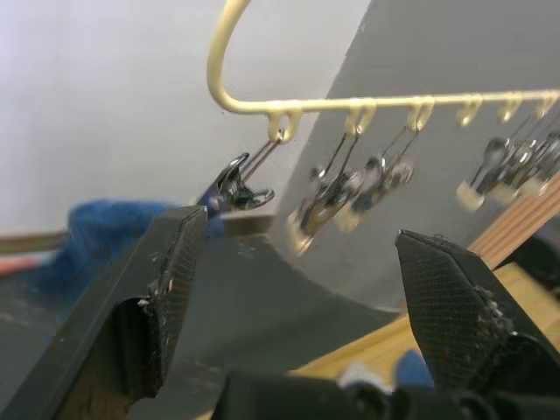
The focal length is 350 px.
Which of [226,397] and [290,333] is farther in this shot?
[290,333]

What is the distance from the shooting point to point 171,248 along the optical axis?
0.073 meters

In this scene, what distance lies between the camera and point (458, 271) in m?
0.077

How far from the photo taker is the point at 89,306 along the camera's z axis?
0.062 meters

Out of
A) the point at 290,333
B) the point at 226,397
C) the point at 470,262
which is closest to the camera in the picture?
the point at 226,397

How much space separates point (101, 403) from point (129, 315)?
1.5 cm

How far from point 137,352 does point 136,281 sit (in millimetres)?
14

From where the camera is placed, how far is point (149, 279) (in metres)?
0.065

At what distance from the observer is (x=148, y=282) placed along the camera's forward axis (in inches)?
2.55

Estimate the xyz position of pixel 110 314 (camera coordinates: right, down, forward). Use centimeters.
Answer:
(-2.9, 1.8, 5.8)

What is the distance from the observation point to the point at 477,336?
66 mm

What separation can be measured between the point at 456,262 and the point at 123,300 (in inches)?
2.77

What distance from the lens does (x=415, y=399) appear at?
5.5 centimetres

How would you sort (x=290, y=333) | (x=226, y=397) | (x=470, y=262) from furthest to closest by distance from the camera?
1. (x=290, y=333)
2. (x=470, y=262)
3. (x=226, y=397)

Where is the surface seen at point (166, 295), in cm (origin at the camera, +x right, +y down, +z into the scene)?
(-2.2, 1.7, 6.7)

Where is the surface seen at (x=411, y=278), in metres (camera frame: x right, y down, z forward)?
(0.038, 0.021, 0.099)

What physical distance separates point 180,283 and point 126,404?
25 millimetres

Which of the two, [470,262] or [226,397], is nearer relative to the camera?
[226,397]

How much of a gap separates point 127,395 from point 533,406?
7.0cm

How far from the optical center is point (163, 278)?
0.218 ft

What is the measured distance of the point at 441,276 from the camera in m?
0.081

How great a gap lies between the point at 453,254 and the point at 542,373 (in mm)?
29

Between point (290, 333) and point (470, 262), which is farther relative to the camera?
point (290, 333)
